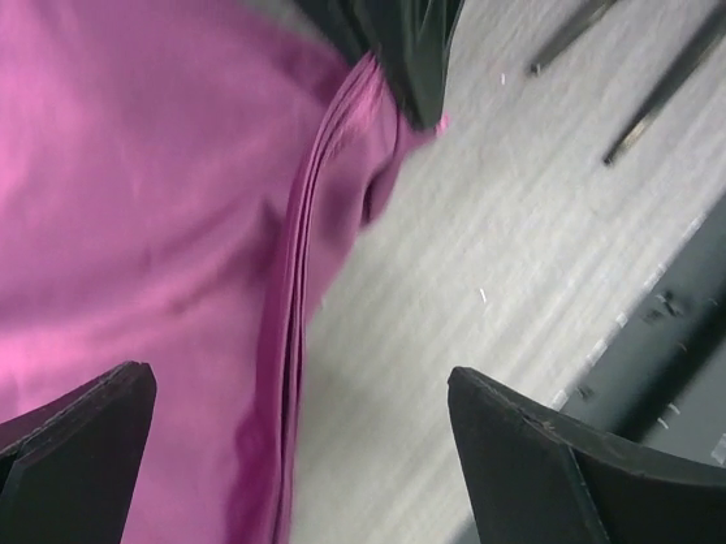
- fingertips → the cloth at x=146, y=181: 123mm.
